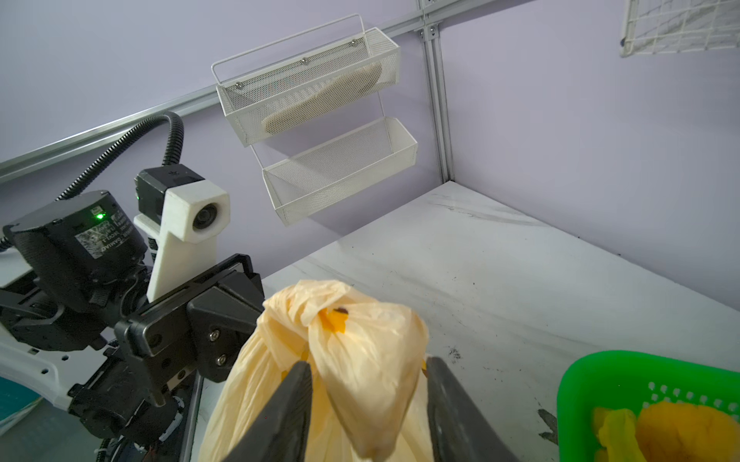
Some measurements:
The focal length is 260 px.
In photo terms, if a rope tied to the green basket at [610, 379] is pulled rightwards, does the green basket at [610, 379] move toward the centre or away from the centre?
away from the centre
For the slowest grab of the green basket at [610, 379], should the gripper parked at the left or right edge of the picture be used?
left
